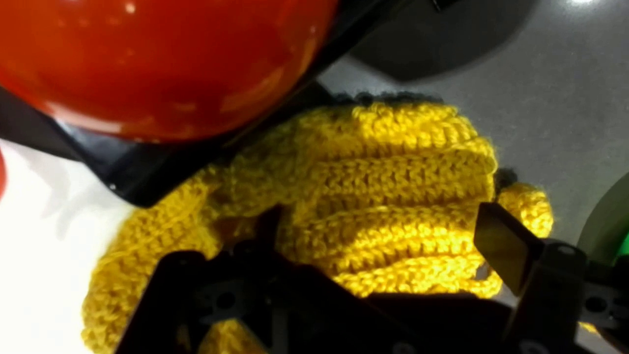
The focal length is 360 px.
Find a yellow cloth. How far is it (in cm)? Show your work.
Pixel: (393, 182)
Opposite edges: (109, 245), (494, 188)
Size in pixels = sqrt((494 - 109)^2 + (245 - 188)^2) = 389 px
Actual size ≈ 18.7 cm
Depth = focal length * actual size / size in pixels = 360 * 18.7 / 389 = 17.3 cm
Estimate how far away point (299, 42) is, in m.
0.084
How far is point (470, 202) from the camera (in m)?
0.170
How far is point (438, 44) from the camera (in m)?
0.171
